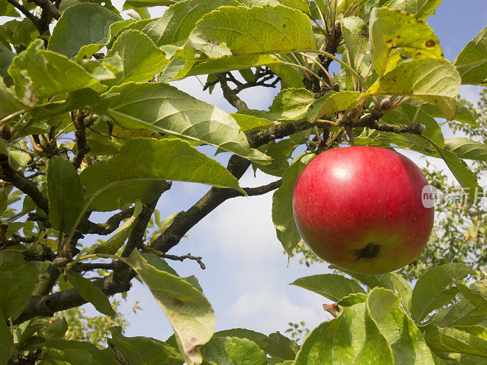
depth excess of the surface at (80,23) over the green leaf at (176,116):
2 inches
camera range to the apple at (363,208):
13 inches
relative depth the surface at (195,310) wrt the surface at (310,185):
-4 inches
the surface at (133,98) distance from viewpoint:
12 inches
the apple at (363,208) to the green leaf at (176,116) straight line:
4 inches
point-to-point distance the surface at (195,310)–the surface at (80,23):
8 inches
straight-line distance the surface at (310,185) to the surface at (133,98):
4 inches
